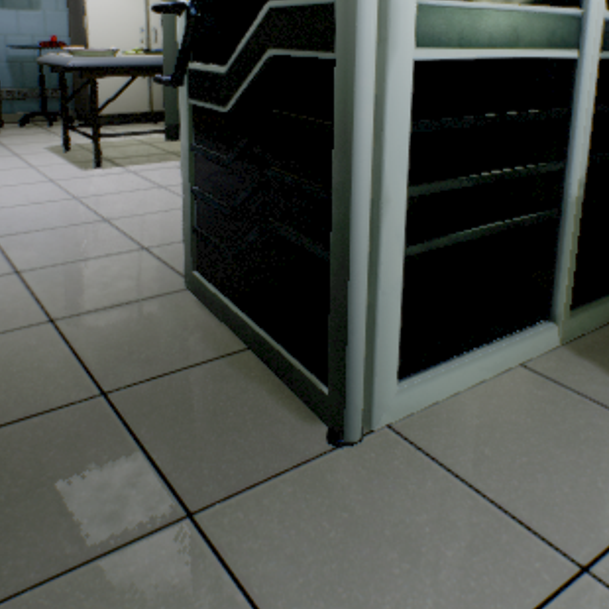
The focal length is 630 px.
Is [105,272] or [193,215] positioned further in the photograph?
[105,272]

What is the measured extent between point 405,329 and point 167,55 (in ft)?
10.0

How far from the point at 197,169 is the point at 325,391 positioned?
90cm

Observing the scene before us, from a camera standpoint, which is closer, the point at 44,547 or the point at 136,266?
the point at 44,547

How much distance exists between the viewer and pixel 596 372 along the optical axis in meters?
1.79

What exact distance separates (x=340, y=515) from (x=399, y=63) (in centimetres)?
89

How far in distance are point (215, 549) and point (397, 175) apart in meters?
0.78

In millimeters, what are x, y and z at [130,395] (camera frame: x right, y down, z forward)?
(-435, 209, 1658)

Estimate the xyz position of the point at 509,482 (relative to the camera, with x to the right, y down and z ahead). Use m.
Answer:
(0.42, 0.34, 1.39)

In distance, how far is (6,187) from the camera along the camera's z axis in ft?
11.8

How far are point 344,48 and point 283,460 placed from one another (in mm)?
875

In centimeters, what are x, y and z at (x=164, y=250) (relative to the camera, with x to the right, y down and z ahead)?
(-59, -25, 265)

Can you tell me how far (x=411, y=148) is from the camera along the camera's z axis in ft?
4.43

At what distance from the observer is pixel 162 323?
6.66 feet

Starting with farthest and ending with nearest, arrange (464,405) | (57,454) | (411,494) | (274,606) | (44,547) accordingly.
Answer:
1. (464,405)
2. (57,454)
3. (411,494)
4. (44,547)
5. (274,606)

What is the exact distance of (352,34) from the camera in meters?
1.12

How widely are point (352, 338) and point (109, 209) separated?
87.7 inches

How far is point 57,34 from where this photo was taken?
592cm

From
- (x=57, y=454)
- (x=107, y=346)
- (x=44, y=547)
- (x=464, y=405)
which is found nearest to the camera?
(x=44, y=547)

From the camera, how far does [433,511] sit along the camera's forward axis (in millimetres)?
1310

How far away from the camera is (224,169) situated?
5.98 feet

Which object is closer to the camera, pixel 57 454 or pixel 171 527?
pixel 171 527

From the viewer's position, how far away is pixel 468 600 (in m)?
1.13
